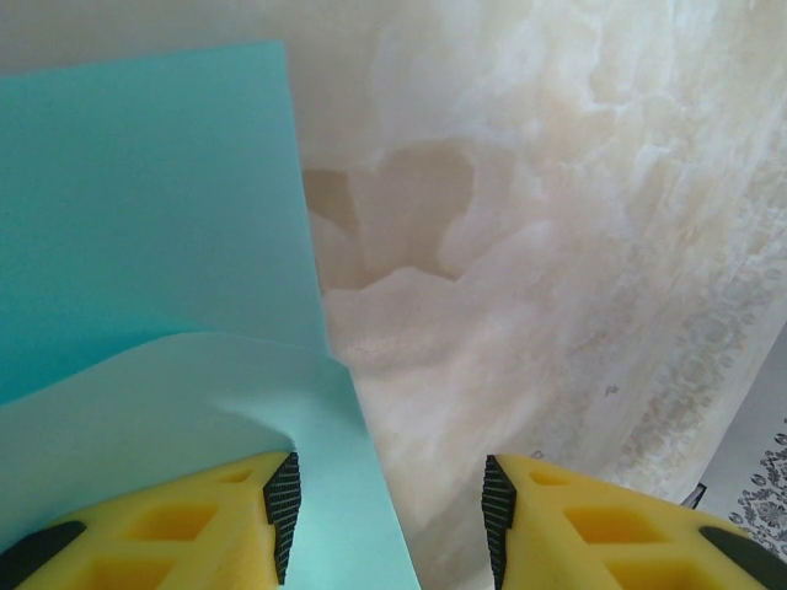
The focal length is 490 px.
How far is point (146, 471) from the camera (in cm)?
7.2
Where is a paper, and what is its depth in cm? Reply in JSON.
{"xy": [154, 208], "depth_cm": 5.9}
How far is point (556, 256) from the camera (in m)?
0.130
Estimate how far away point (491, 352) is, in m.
0.127
